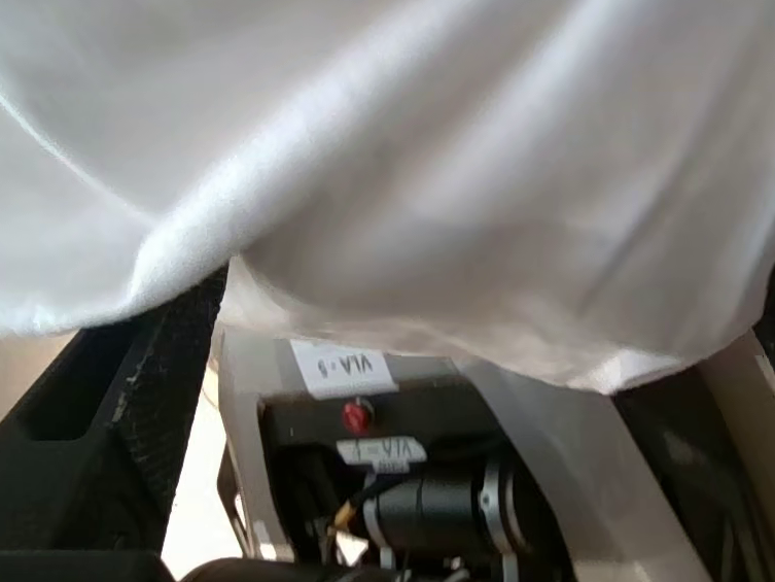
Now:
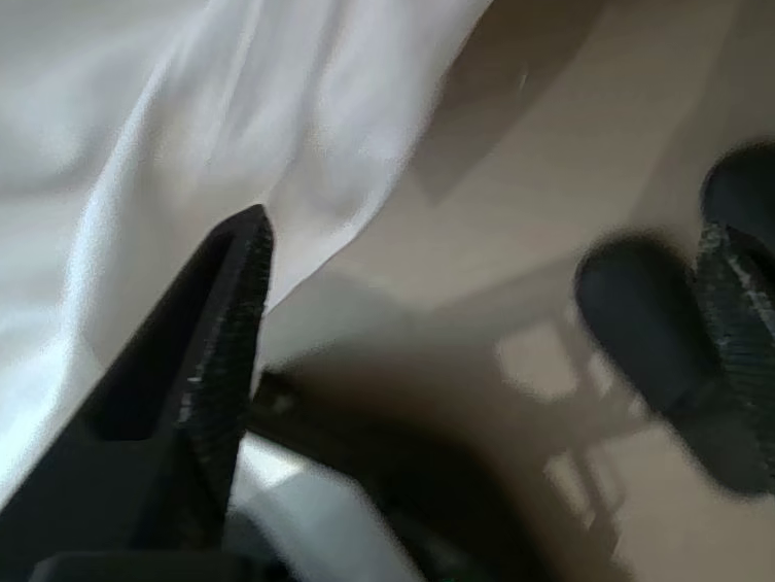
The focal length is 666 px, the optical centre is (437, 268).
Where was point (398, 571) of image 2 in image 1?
[624, 459]
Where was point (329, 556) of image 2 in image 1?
[549, 434]
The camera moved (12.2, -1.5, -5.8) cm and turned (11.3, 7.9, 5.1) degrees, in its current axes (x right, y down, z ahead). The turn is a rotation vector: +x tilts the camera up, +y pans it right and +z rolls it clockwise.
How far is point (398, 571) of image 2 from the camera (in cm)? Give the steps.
Same point in image 1: (624, 459)
Lens distortion: small
Corrected for the turn = (624, 459) rotated by (-11.3, -7.9, -5.1) degrees = (561, 588)
Parallax in x = 561 - 398 = 163 px
Pixels from centre = 561 - 437 = 124 px
Depth = (focal length × move right - pixels from centre × move ahead) / parallax = (666 × 12.2 - 124 × (-5.8)) / 163 = (8125.2 - (-719.2)) / 163 = 8844.4 / 163 = 54.3 cm
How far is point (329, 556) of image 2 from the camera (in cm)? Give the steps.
Same point in image 1: (549, 434)
Lens distortion: small
Corrected for the turn = (549, 434) rotated by (-11.3, -7.9, -5.1) degrees = (482, 571)
Parallax in x = 482 - 329 = 153 px
Pixels from centre = 482 - 437 = 45 px
Depth = (focal length × move right - pixels from centre × move ahead) / parallax = (666 × 12.2 - 45 × (-5.8)) / 153 = (8125.2 - (-261)) / 153 = 8386.2 / 153 = 54.8 cm
